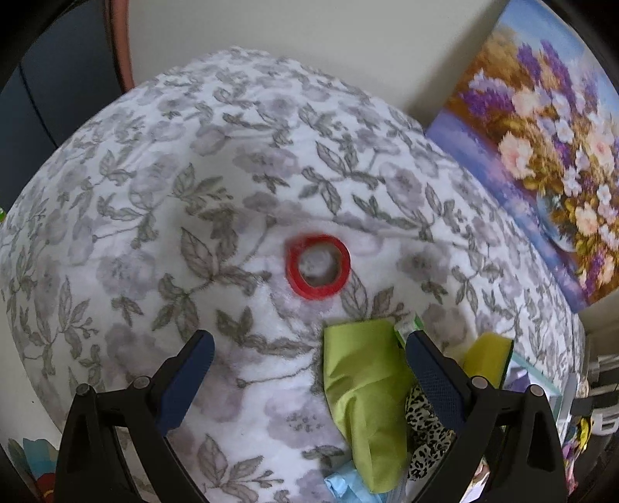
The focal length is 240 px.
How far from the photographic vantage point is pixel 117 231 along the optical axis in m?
0.19

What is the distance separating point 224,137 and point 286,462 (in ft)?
1.15

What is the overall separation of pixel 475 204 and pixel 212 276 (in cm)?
38.2

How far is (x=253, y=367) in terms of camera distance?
17.4 centimetres

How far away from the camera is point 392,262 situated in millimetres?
232

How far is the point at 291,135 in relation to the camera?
27.2cm

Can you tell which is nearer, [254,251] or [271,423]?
[271,423]

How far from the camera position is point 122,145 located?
22.3cm

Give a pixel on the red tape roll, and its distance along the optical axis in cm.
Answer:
(318, 265), 21.4 cm

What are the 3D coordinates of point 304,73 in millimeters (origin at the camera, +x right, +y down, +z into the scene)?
(-8, -372, 349)

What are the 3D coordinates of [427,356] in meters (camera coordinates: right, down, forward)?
(0.052, 0.040, 0.090)

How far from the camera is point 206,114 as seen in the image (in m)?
0.26

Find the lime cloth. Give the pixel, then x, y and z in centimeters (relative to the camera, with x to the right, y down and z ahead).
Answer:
(363, 397), at (4.4, 10.6, 16.7)

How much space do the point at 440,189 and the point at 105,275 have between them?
426 mm

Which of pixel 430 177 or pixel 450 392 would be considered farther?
pixel 430 177

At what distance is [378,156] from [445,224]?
0.13 meters

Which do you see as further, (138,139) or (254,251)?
(138,139)

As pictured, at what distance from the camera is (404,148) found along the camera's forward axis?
30.9 cm

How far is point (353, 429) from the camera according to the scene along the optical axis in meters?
0.15
